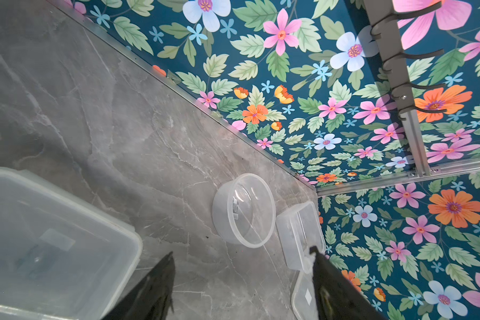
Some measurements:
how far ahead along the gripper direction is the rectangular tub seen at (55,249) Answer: 99 mm
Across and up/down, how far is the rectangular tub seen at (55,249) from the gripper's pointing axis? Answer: 255 mm left, 116 mm down
